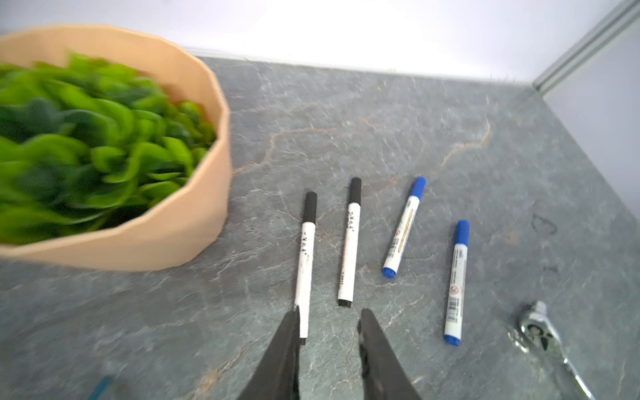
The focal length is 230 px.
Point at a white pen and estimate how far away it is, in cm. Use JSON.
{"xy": [305, 263], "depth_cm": 21.6}
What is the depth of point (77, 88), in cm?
11.4
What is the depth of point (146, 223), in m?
0.105
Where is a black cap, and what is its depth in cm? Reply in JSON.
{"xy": [312, 197], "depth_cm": 25.0}
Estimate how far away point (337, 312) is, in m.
0.217
